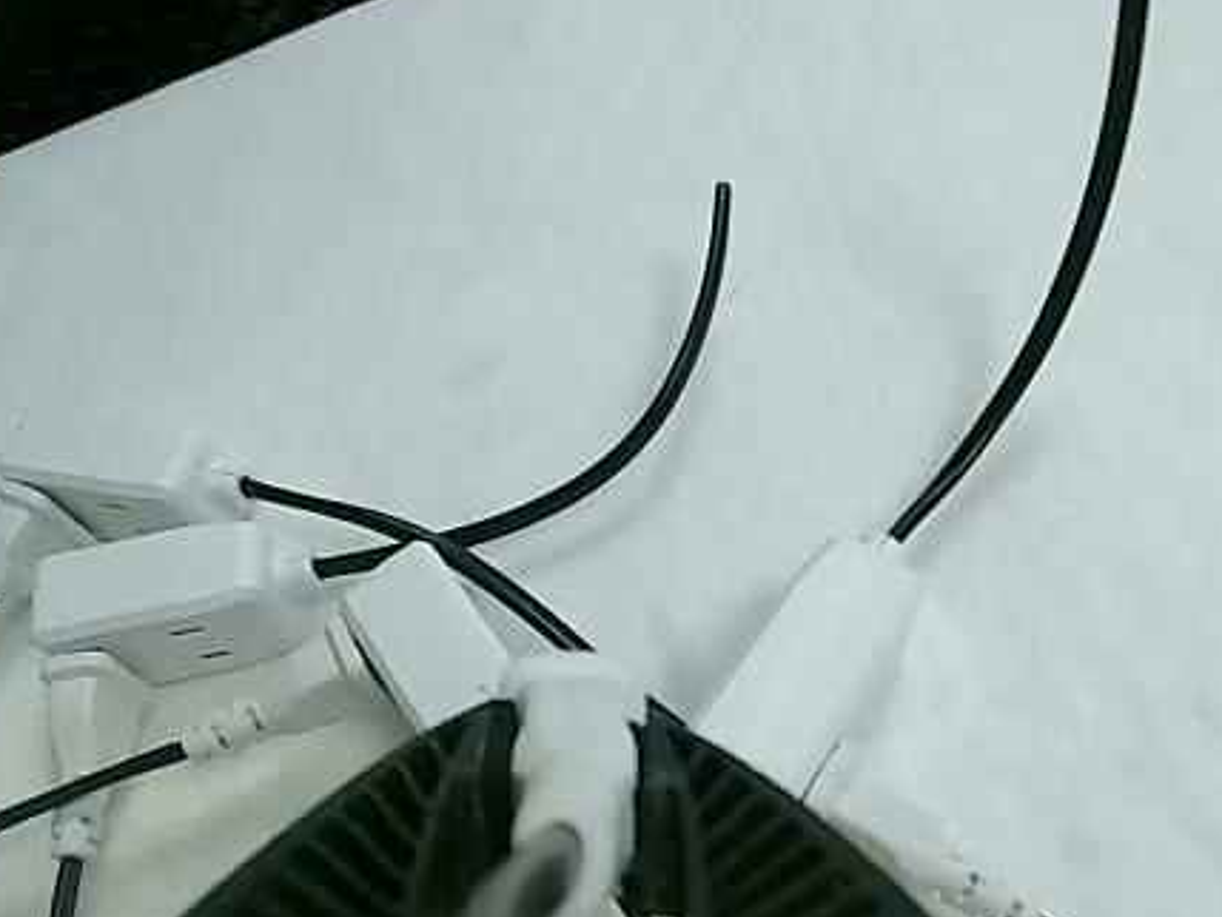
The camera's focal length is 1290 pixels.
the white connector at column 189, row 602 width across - 3 cm
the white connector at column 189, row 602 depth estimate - 24 cm
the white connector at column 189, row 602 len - 5 cm
